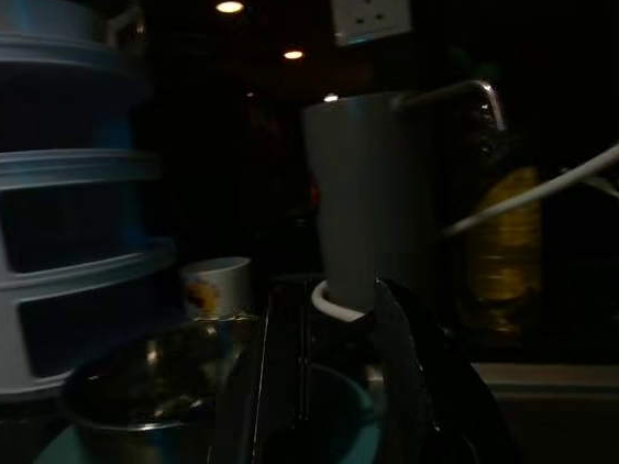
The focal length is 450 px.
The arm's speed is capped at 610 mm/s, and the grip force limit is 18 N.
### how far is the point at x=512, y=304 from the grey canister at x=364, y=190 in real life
Around 19.2 cm, point to point.

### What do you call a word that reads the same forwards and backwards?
A word that reads the same in both directions is called a palindrome.

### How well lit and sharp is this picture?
It is very dark and somewhat blurry, with only a few small bright lights near the top.

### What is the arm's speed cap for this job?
The arm's speed is capped at 610 mm/s.

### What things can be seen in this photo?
There is a stack of plastic drawers or bins, a metal bowl, a small cup with a printed design, a tall grey container, a bottle of yellow liquid, a white cable and a wall socket.

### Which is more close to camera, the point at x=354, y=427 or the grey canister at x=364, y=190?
The point at x=354, y=427 is the nearer one.

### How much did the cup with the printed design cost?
Can't tell from a photo.

